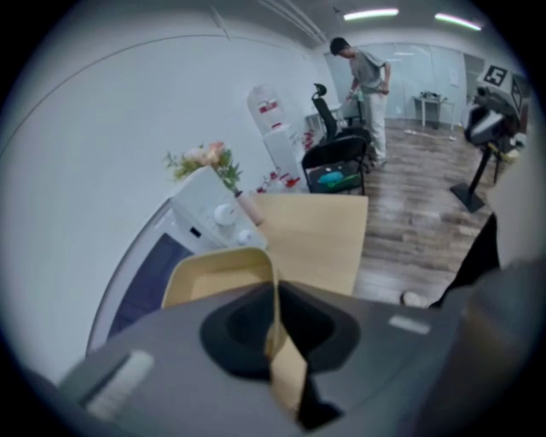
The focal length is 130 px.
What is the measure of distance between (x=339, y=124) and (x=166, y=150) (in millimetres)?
2370

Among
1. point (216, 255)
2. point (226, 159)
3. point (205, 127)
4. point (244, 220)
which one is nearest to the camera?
point (216, 255)

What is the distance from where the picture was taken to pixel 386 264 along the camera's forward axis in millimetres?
725

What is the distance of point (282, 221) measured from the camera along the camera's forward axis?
1.304ft

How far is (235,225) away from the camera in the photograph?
246mm

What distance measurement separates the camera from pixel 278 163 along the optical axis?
1408mm

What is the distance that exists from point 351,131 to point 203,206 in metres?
1.802

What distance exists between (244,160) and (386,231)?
141.2cm

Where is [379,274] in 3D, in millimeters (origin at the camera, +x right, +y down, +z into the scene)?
(744, 394, 713)

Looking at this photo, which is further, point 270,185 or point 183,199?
point 270,185

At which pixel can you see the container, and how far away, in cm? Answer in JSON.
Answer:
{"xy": [213, 270], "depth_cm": 16.7}

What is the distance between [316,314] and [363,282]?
98.3 cm

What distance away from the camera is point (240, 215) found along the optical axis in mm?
257

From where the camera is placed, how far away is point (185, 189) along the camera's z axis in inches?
6.55

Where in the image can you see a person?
(368, 82)

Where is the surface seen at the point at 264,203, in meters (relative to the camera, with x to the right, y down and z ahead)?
(-0.037, -0.059, 0.506)

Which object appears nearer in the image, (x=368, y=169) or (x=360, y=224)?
(x=360, y=224)

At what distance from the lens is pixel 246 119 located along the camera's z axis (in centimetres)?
107.5

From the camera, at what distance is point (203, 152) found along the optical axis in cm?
27.8
